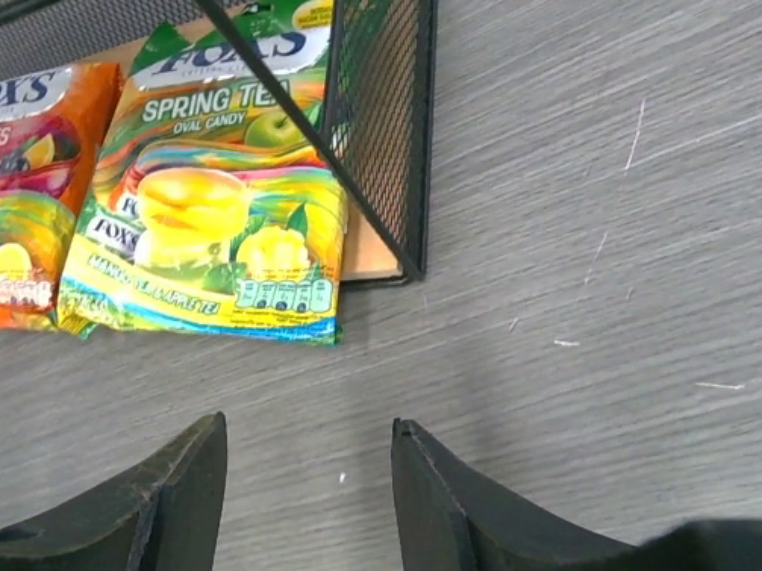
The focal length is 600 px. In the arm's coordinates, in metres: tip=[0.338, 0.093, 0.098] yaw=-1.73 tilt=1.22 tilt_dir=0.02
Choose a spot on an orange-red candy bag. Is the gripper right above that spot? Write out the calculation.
Orange-red candy bag: pixel (2, 177)
Where the gripper would land: (408, 471)
Offset right in the image ≈ -0.179 m
Offset up in the image ≈ 0.143 m
Image right, in the arm's axes = (cos(yaw), sin(yaw)) = (cos(-1.73), sin(-1.73)) = (-0.159, -0.987)
Image up, in the arm's axes = (-sin(yaw), cos(yaw)) = (0.987, -0.159)
Move = offset right × image right + offset up × image up = -0.179 × (-0.159, -0.987) + 0.143 × (0.987, -0.159) = (0.170, 0.154) m
New position = tip + move = (0.338, 0.093) + (0.170, 0.154) = (0.508, 0.247) m
Distance to move = √(0.170² + 0.154²) = 0.229 m
Lined up (within 0.02 m)? 0.229 ≥ 0.02, so no
